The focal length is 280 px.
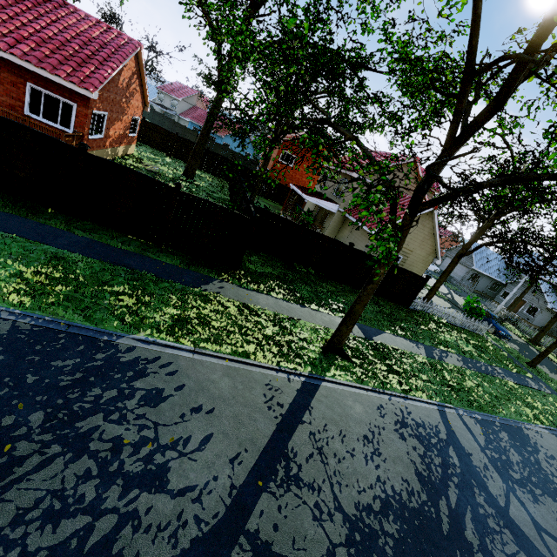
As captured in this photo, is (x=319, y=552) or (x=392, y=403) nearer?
(x=319, y=552)

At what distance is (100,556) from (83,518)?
0.51 m

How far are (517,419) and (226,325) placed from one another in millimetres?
13163

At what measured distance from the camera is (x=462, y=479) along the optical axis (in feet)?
24.3

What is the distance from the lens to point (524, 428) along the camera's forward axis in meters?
11.5

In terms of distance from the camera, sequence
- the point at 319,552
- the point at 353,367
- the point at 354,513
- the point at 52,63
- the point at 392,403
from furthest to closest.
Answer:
the point at 52,63 → the point at 353,367 → the point at 392,403 → the point at 354,513 → the point at 319,552

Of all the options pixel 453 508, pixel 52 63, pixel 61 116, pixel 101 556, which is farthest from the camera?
pixel 61 116

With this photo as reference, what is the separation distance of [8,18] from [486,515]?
2530 cm

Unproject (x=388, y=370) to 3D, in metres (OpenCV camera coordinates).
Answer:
(4.16, 3.47, 10.53)

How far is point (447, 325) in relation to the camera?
760 inches

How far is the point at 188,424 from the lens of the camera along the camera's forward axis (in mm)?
5430

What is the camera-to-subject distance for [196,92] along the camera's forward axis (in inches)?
2461

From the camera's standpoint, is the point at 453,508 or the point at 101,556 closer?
the point at 101,556

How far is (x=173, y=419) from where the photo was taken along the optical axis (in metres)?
5.39

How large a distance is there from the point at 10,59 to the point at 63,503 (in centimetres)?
1711

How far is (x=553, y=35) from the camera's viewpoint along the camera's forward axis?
703cm

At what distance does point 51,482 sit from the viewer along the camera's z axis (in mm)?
3855

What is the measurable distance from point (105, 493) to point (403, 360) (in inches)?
435

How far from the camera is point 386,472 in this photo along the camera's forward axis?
21.4 ft

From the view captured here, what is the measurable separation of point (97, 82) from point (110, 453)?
16041 mm

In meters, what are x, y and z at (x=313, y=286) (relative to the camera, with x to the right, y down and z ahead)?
(1.81, 0.42, 14.27)

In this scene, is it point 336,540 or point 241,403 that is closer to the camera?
point 336,540

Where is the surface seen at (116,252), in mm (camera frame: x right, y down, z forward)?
(-5432, -859, 9320)
